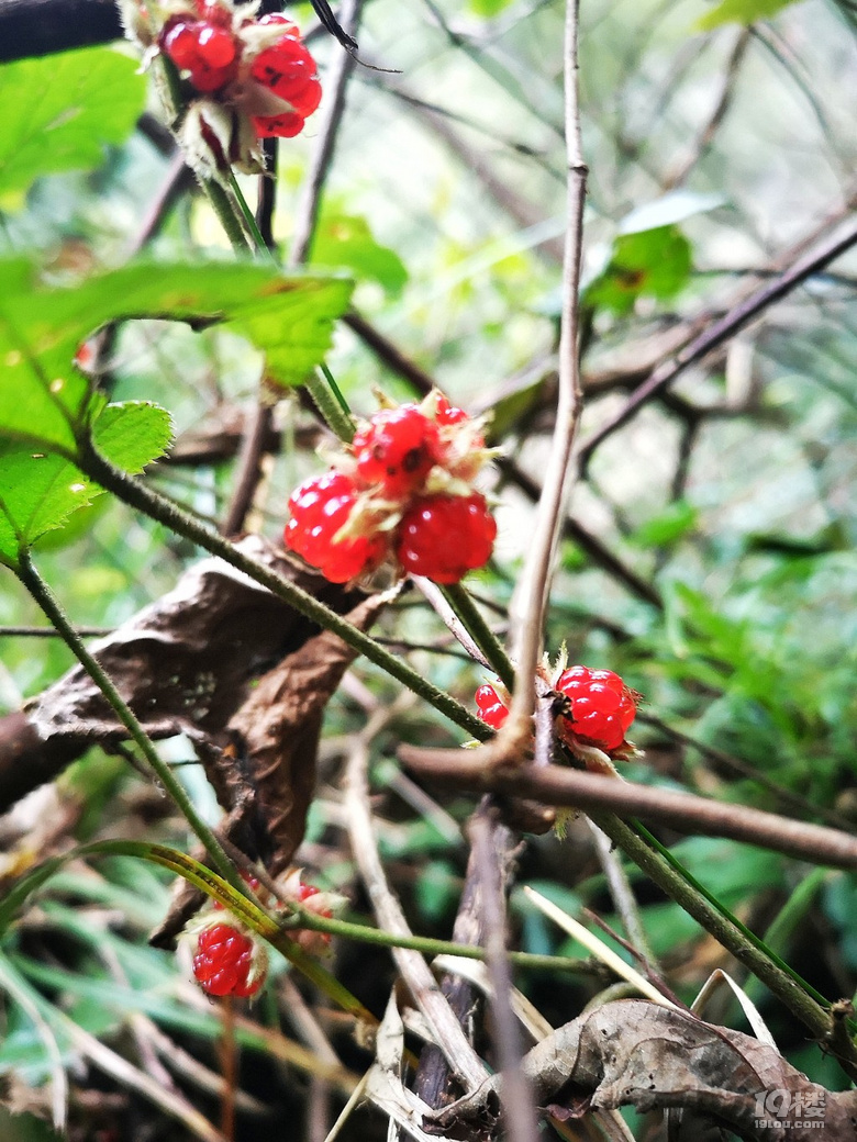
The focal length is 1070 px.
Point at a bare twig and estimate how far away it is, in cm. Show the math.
Position in the image: (397, 918)
Edges: (352, 750), (465, 1086)
Size in pixels = sqrt((465 - 352)^2 + (1086 - 750)^2) = 354 px
Real size ≈ 5.6 cm
Distance from the camera = focal length * real size / size in pixels = 1070 * 5.6 / 354 = 16.9 cm
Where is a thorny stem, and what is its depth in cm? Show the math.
Position in the image: (277, 586)
Edges: (81, 456), (489, 734)
Size in pixels = sqrt((489 - 81)^2 + (734 - 456)^2) = 494 px
Real size ≈ 5.6 cm
Distance from the camera = focal length * real size / size in pixels = 1070 * 5.6 / 494 = 12.1 cm
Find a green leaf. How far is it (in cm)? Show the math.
Position in the image: (642, 269)
Edges: (587, 303), (687, 241)
Size in pixels = sqrt((687 - 587)^2 + (303 - 241)^2) = 118 px
Real size ≈ 3.0 cm
Distance from the camera = focal length * real size / size in pixels = 1070 * 3.0 / 118 = 27.2 cm
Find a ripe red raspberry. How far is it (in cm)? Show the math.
Position in the image: (324, 526)
Edges: (305, 480), (355, 577)
Size in pixels = sqrt((355 - 305)^2 + (577 - 480)^2) = 109 px
Real size ≈ 1.2 cm
Distance from the camera = focal length * real size / size in pixels = 1070 * 1.2 / 109 = 11.8 cm
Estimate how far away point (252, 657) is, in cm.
17.0
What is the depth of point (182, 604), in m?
0.165
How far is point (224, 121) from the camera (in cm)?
12.9
